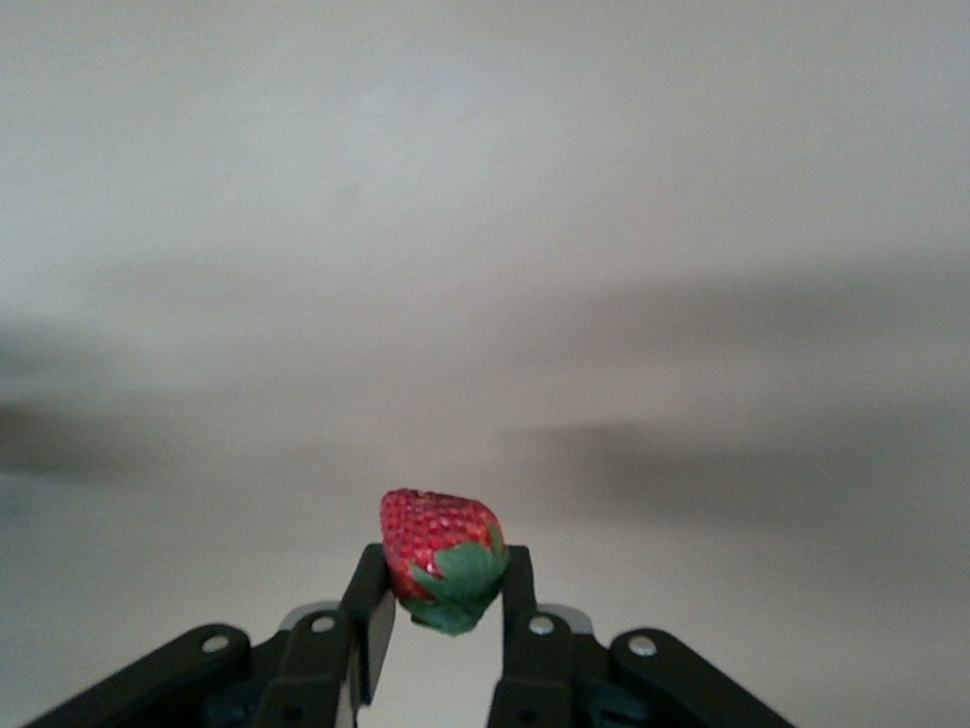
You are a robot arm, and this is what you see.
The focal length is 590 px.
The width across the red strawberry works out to 3 centimeters.
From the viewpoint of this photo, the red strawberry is 14 centimeters away.
